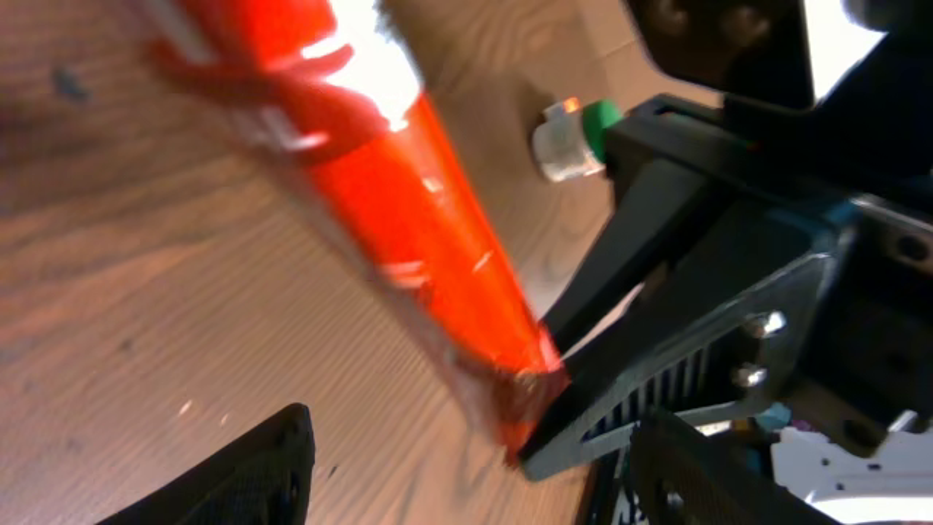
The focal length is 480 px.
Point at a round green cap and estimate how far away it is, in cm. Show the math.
Position in the image: (594, 110)
Opposite edges: (589, 146), (607, 101)
Apparent span = √((607 - 589)² + (146 - 101)²) = 48 px
Actual span ≈ 5.3 cm
Distance = focal length · actual span / apparent span = 480 · 5.3 / 48 = 53.0 cm
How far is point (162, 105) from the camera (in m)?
0.222
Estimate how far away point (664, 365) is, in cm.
10.2
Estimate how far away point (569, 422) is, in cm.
10.3
